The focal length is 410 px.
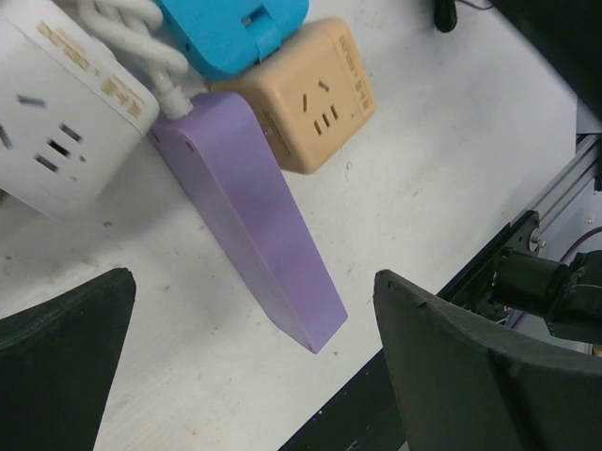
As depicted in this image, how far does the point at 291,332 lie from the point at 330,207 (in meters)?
0.094

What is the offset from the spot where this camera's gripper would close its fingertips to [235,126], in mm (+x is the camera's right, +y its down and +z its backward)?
(-10, -61, -23)

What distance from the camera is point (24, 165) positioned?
0.122 metres

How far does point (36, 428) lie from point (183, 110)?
0.420 feet

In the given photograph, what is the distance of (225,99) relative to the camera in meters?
0.166

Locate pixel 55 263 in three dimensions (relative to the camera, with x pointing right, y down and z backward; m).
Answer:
(-0.117, 0.018, -0.184)

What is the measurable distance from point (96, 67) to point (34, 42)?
0.019 metres

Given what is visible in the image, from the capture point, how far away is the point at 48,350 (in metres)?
0.087

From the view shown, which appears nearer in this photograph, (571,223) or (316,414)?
(316,414)

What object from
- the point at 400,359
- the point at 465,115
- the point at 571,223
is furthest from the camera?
the point at 571,223

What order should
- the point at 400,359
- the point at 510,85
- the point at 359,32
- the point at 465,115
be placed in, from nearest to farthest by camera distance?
the point at 400,359
the point at 359,32
the point at 465,115
the point at 510,85

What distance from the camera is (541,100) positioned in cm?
48.2

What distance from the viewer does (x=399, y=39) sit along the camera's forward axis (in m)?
0.309

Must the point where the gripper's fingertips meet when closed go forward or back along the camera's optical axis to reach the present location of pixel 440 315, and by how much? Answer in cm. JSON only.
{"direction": "back", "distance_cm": 4.9}

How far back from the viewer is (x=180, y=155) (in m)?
0.183

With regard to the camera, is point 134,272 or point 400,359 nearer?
point 400,359

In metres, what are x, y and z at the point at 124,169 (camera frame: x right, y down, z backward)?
(-0.089, -0.028, -0.197)

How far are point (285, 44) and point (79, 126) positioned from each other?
10.6 cm

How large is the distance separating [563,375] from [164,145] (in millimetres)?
176

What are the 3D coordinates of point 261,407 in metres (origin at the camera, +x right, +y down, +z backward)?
(-0.029, 0.132, -0.292)

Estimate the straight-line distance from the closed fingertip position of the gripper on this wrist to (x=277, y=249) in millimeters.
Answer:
53

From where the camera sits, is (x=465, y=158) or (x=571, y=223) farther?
(x=571, y=223)

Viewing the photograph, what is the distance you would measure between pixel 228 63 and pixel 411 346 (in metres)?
0.137

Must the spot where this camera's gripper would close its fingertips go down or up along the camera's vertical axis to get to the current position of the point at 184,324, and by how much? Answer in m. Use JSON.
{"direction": "down", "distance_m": 0.040}

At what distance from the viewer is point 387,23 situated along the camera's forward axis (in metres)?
0.298

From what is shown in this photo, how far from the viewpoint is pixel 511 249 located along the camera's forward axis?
477mm

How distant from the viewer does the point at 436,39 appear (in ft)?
1.113
